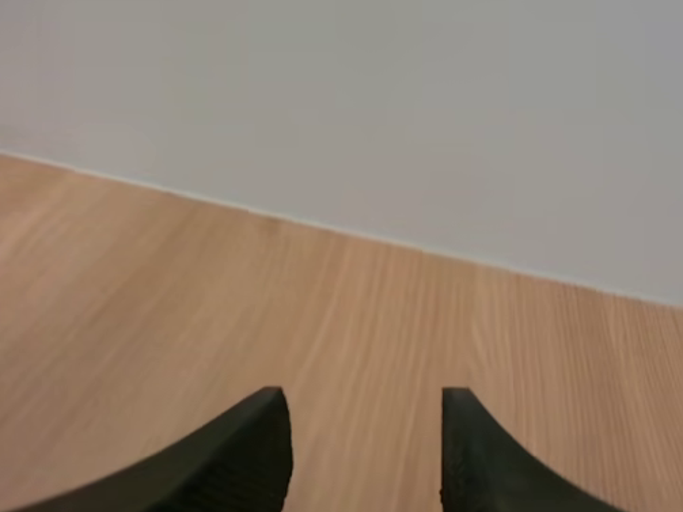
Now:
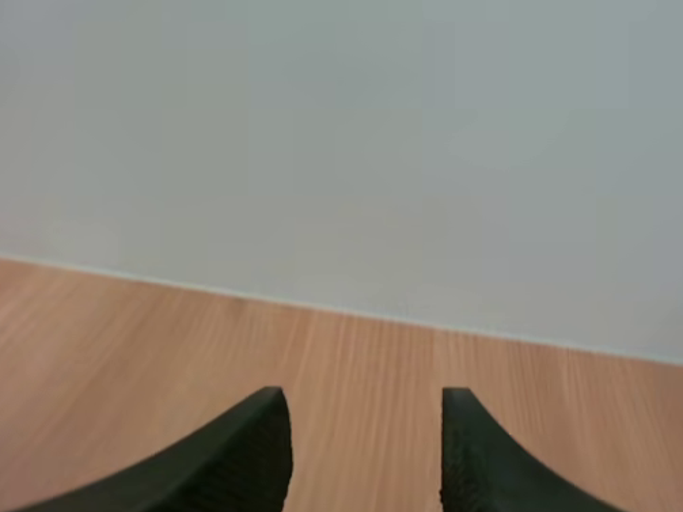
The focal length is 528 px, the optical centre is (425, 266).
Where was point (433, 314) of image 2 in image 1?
[476, 249]
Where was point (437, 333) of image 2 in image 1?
[479, 269]
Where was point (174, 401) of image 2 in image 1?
[204, 315]
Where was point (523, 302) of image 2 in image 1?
[574, 241]
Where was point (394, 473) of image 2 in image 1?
[431, 405]
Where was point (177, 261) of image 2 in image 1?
[210, 175]
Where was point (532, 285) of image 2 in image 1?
[586, 224]
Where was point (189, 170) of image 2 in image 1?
[228, 73]
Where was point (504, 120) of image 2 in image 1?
[578, 30]
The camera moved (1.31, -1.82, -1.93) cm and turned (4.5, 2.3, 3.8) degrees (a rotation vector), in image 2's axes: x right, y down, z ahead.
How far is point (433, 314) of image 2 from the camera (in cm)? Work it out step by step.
Same point in image 1: (476, 249)
Lens distortion: small
Without the rotation = (476, 249) rotated by (-4.5, -2.3, -3.8) degrees = (455, 288)
Parallax in y = 288 − 314 = -26 px
Pixels from centre = 288 − 266 = 22 px
Depth = (focal length × move down − pixels from centre × move ahead) / parallax = (528 × (-1.82) − 22 × (-1.93)) / (-26) = (-960.96 − (-42.46)) / (-26) = -918.5 / (-26) = 35.3 cm
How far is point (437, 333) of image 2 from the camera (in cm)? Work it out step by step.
Same point in image 1: (479, 269)
Lens distortion: small
Without the rotation = (479, 269) rotated by (-4.5, -2.3, -3.8) degrees = (459, 308)
Parallax in y = 308 − 333 = -25 px
Pixels from centre = 308 − 266 = 42 px
Depth = (focal length × move down − pixels from centre × move ahead) / parallax = (528 × (-1.82) − 42 × (-1.93)) / (-25) = (-960.96 − (-81.06)) / (-25) = -879.9 / (-25) = 35.2 cm
